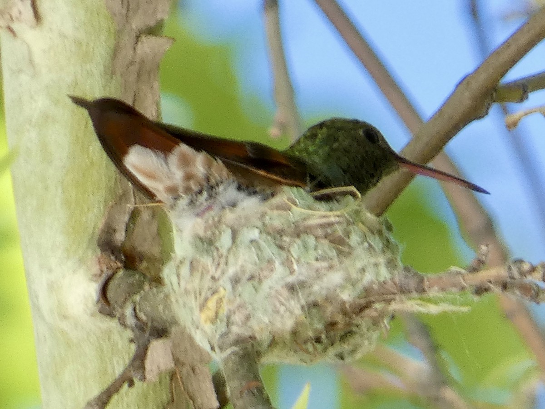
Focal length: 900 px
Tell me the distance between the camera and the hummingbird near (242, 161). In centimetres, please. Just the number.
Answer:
17.3
